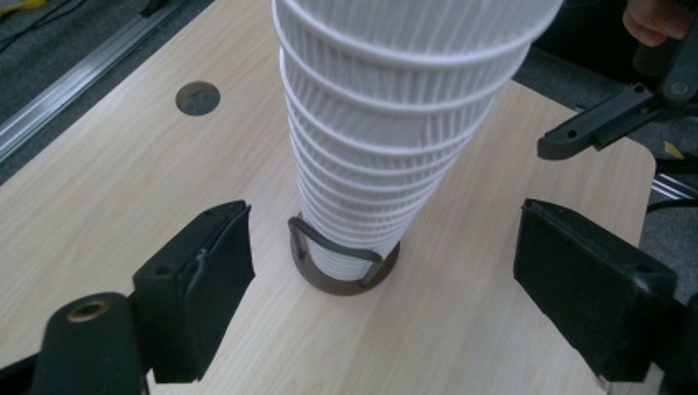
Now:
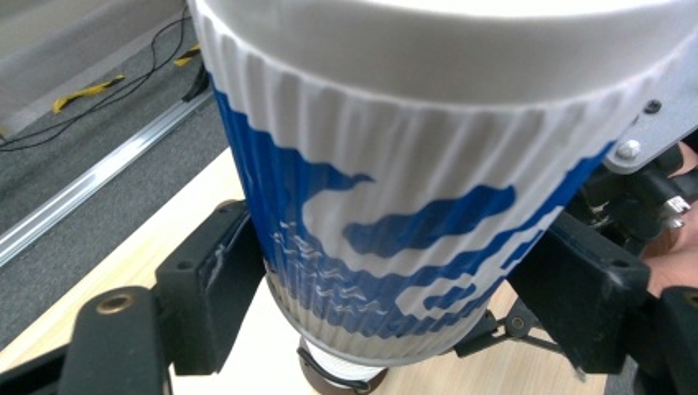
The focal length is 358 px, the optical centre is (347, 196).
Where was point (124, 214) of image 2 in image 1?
hidden
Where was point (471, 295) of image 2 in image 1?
moved
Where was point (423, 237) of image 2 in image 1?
moved
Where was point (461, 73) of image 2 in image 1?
out of view
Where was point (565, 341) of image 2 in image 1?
on the gripper
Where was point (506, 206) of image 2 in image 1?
moved
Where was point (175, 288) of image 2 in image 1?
on the gripper
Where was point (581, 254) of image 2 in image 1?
on the gripper
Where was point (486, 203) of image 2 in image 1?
moved
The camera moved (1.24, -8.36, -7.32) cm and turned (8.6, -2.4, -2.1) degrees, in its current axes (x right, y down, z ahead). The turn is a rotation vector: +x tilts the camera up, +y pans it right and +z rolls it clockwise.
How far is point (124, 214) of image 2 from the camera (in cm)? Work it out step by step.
Same point in image 1: hidden, so can't triangulate
Depth by eye ≈ 119.1 cm
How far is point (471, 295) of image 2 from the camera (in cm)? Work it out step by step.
Same point in image 1: it moved, so can't triangulate
Depth by eye ≈ 6.9 cm
